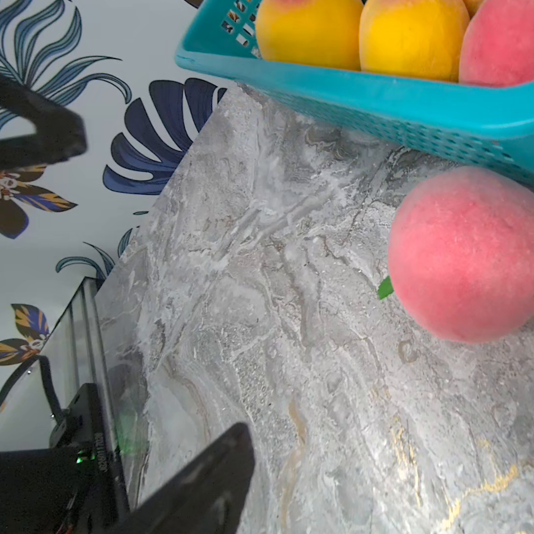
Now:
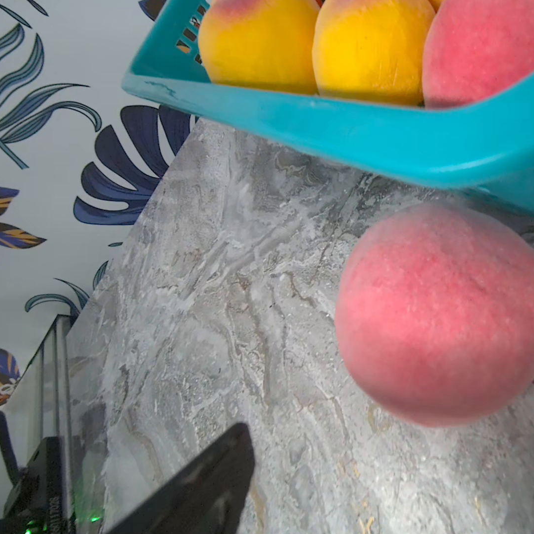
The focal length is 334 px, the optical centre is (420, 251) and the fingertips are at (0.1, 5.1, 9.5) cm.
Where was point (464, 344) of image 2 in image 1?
[496, 266]
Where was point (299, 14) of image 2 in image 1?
[346, 5]
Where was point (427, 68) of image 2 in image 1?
[466, 57]
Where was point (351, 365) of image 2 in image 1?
[404, 289]
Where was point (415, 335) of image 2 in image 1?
[460, 259]
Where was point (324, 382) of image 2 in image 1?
[358, 326]
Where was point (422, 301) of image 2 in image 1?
[466, 234]
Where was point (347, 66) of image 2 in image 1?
[392, 52]
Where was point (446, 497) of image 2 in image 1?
[466, 408]
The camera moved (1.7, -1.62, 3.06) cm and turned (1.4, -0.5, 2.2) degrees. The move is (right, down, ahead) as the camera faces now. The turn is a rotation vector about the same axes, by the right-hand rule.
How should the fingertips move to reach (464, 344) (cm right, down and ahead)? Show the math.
Same point in image 1: (496, 266)
Lens distortion: small, but non-square pixels can throw off triangulation
Depth ≈ 9.0 cm
Right of the camera ≈ 1.2 cm
Down from the camera ≈ 2.3 cm
From the fingertips = (right, down, depth) − fingertips = (1.2, 2.3, 9.0) − (0.1, 5.1, 9.5) = (1.1, -2.8, -0.5) cm
Would the fingertips close on that exact spot? no
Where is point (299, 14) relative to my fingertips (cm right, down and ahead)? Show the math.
Same point in image 1: (346, 5)
Lens distortion: small
Corrected for the turn = (346, 5) rotated by (-1.4, 0.5, -2.2) degrees = (341, 21)
Shift in x = 341 − 299 = 42 px
Pixels from centre = 341 − 420 = -79 px
Depth = (focal length × move right − pixels from centre × move ahead) ÷ shift = (334 × 1.7 − (-79) × 3.06) ÷ 42 = (567.8 − (-241.74)) ÷ 42 = 809.54 ÷ 42 = 19.3 cm
Right of the camera ≈ -7.0 cm
Down from the camera ≈ -12.8 cm
From the fingertips = (right, down, depth) − fingertips = (-7.0, -12.8, 19.3) − (0.1, 5.1, 9.5) = (-7.1, -17.9, 9.8) cm
Would the fingertips close on that exact spot? no
